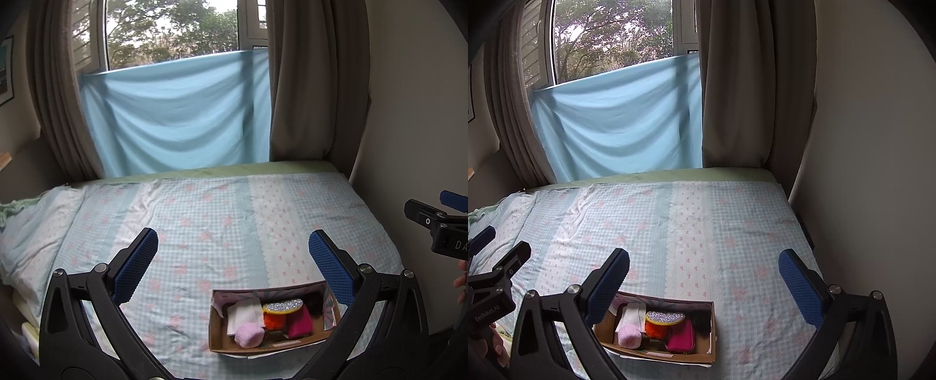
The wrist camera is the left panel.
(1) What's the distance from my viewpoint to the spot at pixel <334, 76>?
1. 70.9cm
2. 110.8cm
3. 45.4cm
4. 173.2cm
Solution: 1
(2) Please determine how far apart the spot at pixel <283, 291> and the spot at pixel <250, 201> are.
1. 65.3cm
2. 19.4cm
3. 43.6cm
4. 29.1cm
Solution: 3
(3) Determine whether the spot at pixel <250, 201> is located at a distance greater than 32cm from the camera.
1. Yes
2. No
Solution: 1
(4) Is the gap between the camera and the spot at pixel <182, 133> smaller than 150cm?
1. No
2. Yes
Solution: 2
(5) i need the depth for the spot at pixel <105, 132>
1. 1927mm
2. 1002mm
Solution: 2
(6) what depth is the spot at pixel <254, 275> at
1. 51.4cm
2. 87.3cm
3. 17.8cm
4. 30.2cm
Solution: 1
